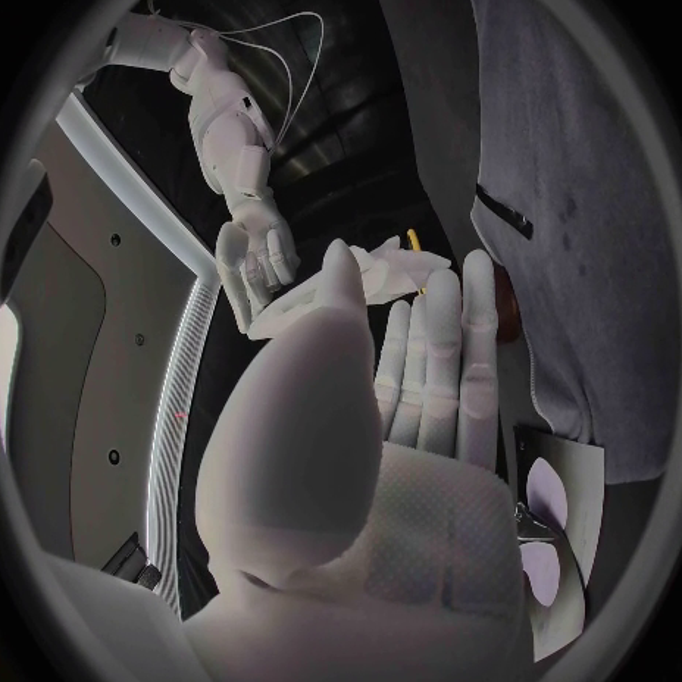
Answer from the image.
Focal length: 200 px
Give me the difference in range between the spot at pixel column 194, row 288 and the spot at pixel column 165, row 385, the first being farther. Answer in millimetres.
=> 213 millimetres
Give me the difference in range between the spot at pixel column 216, row 334 and the spot at pixel column 316, row 235, the first being farther. Answer in millimetres.
=> 178 millimetres
I want to know how far the spot at pixel column 177, row 262 is from the camera. Answer in millimetres.
=> 1020 millimetres
In the actual world, the spot at pixel column 219, row 221 is how far from the spot at pixel column 316, row 235 (millimetres)?
=> 690 millimetres
What's the camera depth reading for the spot at pixel column 197, row 252 (millimetres)?
=> 1154 millimetres
